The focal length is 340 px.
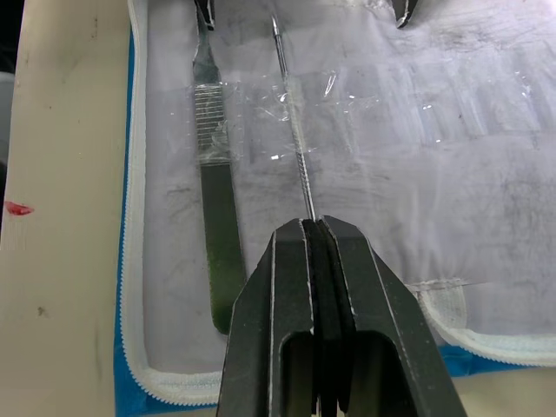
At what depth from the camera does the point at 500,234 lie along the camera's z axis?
0.364 ft

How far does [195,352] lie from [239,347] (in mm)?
55

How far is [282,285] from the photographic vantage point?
0.063 m

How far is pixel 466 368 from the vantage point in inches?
3.86

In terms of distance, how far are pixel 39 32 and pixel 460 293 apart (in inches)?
7.52

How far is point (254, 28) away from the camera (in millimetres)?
136

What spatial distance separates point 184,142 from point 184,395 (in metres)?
0.082

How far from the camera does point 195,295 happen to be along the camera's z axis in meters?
0.108

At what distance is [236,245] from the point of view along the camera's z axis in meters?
0.109

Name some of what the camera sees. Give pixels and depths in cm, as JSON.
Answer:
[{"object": "flat scalpel handle", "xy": [212, 192], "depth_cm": 11.4}, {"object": "thin steel probe", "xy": [299, 148], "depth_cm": 11.9}]

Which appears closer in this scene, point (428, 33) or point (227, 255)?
point (227, 255)

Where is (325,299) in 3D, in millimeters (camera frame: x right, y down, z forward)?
(9, 18, 64)

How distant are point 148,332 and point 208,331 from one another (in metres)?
0.020

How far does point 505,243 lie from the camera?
0.110 meters

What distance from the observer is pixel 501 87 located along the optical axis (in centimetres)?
13.0

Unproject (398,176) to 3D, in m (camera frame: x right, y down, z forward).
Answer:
(0.041, -0.010, 0.117)

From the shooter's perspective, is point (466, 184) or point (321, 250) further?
point (466, 184)

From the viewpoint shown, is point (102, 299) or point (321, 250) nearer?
point (321, 250)
